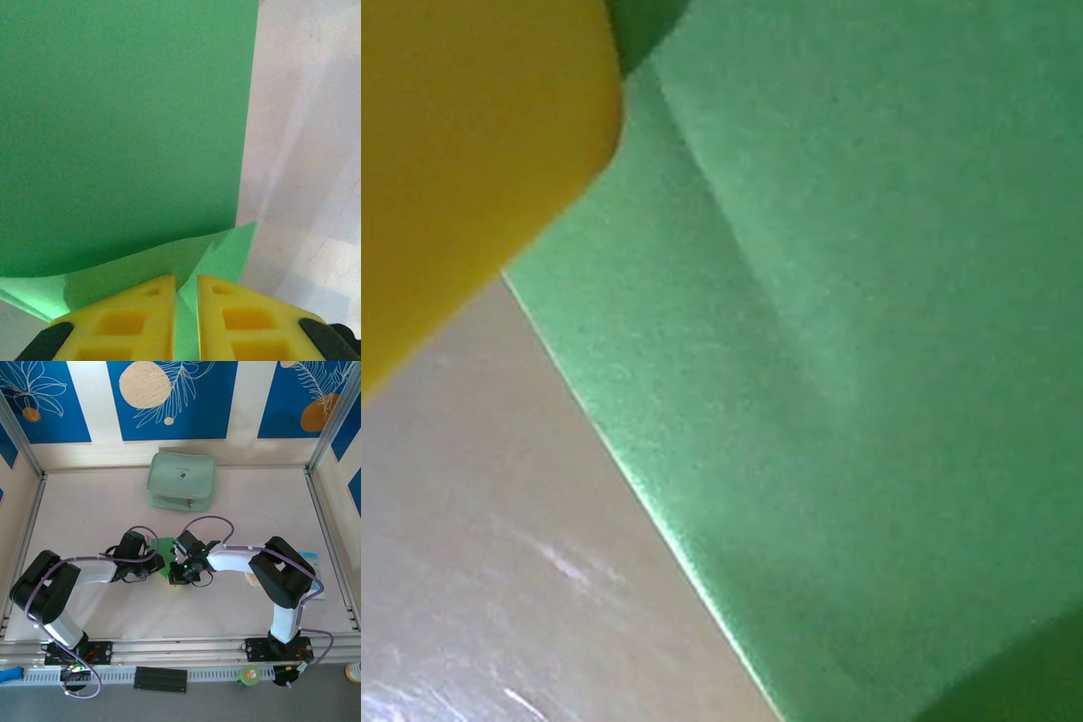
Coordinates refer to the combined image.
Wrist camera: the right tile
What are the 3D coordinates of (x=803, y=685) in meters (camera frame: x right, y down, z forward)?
(0.007, 0.027, 0.089)

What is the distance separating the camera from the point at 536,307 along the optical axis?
94 mm

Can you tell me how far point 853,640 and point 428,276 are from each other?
0.154 feet

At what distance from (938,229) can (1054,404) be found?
0.014 meters

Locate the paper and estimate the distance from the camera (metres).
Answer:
(996, 185), 0.067 metres

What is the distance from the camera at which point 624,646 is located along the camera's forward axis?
104 mm

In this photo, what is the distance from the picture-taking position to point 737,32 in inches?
2.91

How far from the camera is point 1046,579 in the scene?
7.3 centimetres

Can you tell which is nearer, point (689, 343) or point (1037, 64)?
point (1037, 64)

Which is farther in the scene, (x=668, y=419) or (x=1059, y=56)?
(x=668, y=419)

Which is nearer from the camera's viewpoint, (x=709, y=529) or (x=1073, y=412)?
(x=1073, y=412)

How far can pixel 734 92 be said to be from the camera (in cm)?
7.5

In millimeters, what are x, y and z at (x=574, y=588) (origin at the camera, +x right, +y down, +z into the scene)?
(-14, 22, 107)

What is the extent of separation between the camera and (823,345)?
78 mm

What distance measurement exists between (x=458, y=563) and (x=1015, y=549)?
0.066 meters

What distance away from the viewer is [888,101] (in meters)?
0.069

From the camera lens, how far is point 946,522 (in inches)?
2.99
